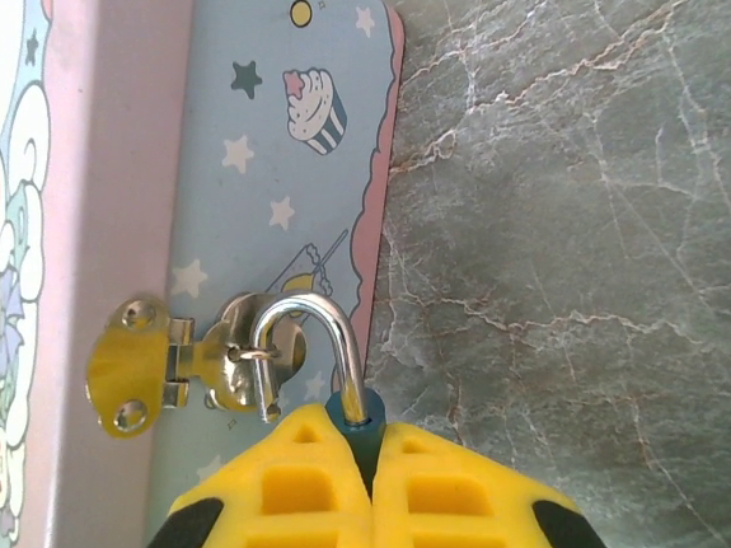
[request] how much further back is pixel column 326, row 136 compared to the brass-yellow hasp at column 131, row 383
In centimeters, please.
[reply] 2.7cm
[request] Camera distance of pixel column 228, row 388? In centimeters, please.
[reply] 9.2cm
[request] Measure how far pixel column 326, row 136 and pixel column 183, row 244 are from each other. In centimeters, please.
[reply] 4.0cm
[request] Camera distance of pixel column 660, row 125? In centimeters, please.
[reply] 8.8cm
